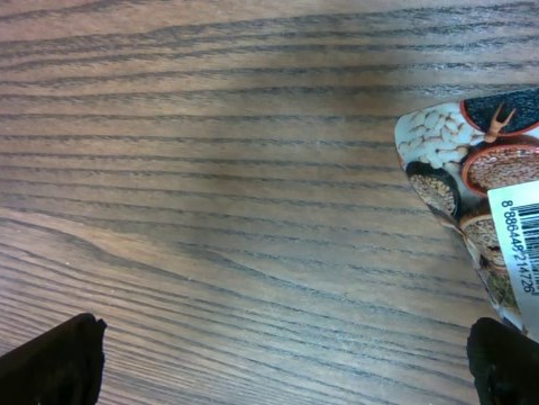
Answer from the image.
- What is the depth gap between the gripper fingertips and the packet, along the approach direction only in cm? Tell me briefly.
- Something like 1.6 centimeters.
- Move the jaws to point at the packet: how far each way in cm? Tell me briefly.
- 5.9 centimeters to the right and 4.2 centimeters up, roughly.
